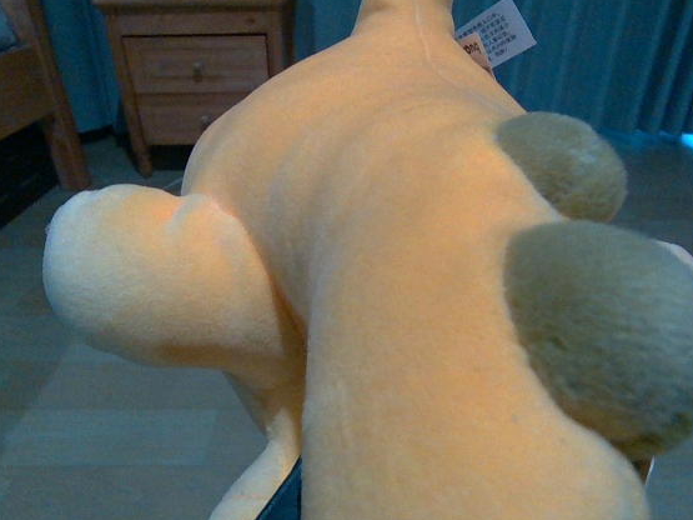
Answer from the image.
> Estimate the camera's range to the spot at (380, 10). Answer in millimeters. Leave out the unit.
177
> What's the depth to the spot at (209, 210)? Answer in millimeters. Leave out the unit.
118
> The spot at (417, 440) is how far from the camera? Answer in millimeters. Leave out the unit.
59
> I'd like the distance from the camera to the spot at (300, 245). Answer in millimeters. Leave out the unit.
93
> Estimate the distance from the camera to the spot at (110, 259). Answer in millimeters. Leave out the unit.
110
